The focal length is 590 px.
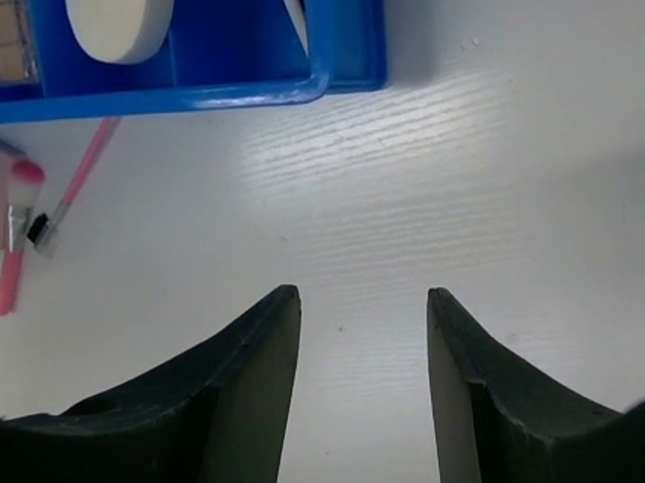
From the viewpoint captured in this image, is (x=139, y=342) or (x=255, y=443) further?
(x=139, y=342)

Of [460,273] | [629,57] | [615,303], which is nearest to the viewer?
[629,57]

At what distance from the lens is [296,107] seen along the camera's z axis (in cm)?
32.8

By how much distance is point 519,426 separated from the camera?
0.06 m

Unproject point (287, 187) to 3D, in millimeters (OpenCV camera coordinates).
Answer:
(-20, -31, 343)

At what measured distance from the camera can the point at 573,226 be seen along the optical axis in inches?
11.03

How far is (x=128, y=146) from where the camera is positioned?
1.261ft

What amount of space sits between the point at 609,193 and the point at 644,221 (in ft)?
0.07

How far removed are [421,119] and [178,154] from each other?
0.15 m

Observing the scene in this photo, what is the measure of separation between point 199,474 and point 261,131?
281 millimetres

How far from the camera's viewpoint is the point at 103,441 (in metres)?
0.05

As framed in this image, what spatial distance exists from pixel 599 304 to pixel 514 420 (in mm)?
248

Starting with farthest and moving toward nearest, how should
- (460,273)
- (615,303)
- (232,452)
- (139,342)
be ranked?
(139,342)
(460,273)
(615,303)
(232,452)

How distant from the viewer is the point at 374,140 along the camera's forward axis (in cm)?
31.3

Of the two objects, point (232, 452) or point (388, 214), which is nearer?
point (232, 452)

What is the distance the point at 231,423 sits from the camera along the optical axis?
0.298ft

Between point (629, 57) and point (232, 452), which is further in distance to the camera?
point (629, 57)

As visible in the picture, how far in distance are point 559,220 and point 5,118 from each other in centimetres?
27.7

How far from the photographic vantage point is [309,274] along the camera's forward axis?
351 millimetres

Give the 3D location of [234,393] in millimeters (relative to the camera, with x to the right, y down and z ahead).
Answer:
(-13, 23, 92)

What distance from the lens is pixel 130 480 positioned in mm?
57

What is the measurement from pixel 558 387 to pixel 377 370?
0.887 feet

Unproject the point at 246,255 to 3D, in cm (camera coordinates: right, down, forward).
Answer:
(-4.5, 0.8, 36.7)
